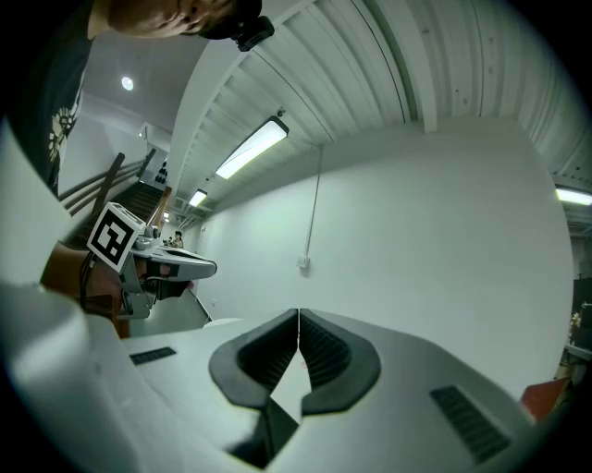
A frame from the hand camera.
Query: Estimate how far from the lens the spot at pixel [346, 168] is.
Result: 111 cm.
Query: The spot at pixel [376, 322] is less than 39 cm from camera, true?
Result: No.
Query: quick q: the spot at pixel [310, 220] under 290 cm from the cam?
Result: Yes.
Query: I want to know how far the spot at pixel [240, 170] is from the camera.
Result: 209 cm.
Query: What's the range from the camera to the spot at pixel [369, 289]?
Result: 77 cm.
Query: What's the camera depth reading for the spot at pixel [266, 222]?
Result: 165 cm.
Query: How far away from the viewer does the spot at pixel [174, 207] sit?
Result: 372 cm.
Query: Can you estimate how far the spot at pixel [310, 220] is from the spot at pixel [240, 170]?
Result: 168 cm.
